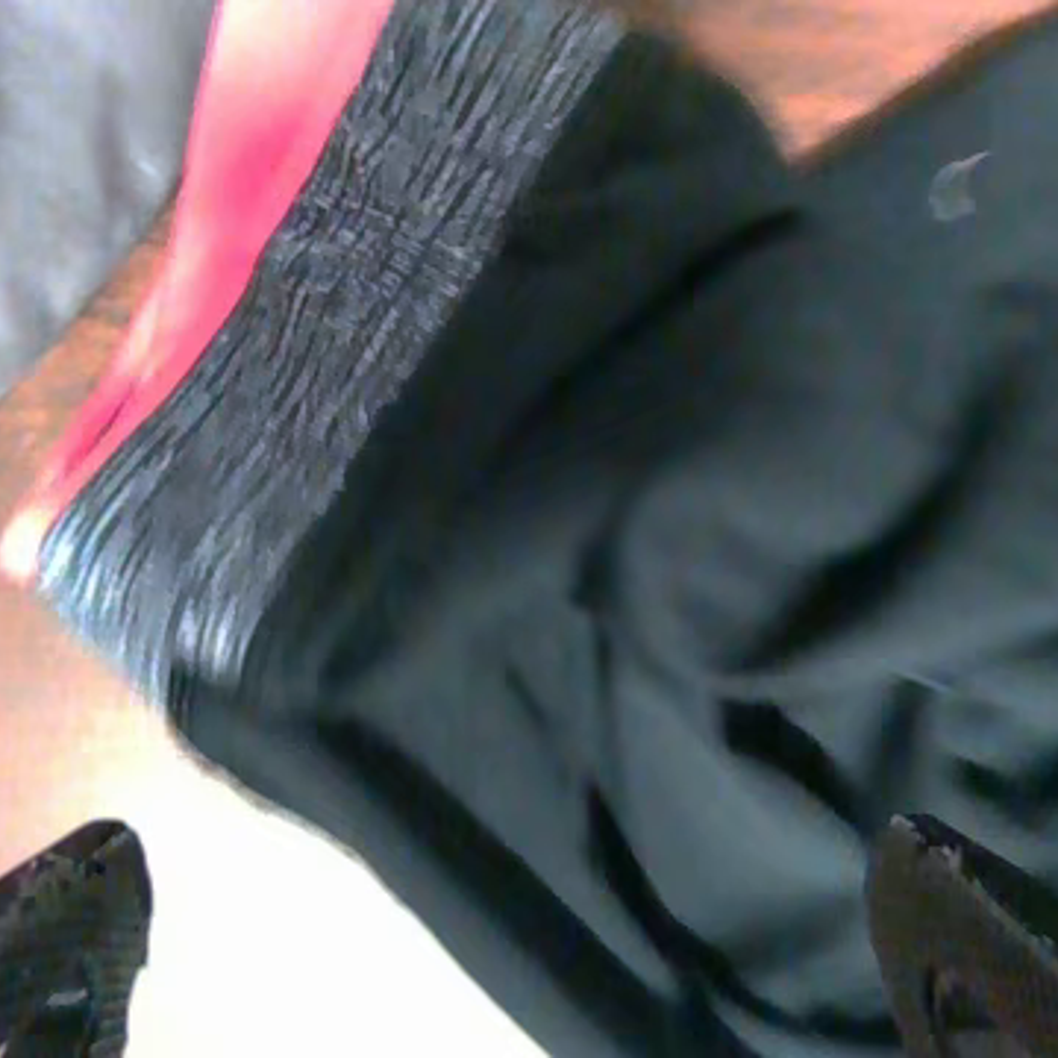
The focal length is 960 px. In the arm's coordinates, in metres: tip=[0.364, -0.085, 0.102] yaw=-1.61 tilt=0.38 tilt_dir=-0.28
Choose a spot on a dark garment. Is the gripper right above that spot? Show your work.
Dark garment: pixel (889, 495)
Where the gripper would land: (462, 655)
Offset right in the picture ~ 0.087 m
Offset up in the picture ~ 0.032 m
Picture right, in the arm's axes = (cos(yaw), sin(yaw)) = (cos(-1.61), sin(-1.61)) = (-0.039, -0.999)
Picture up, in the arm's axes = (-sin(yaw), cos(yaw)) = (0.999, -0.039)
Move = offset right * picture right + offset up * picture up = 0.087 * (-0.039, -0.999) + 0.032 * (0.999, -0.039) = (0.029, -0.088) m
New position = tip + move = (0.364, -0.085) + (0.029, -0.088) = (0.393, -0.173) m
Length of the move = sqrt(0.029**2 + (-0.088)**2) = 0.093 m
Lined up (within 0.02 m)? 0.093 >= 0.02, so no
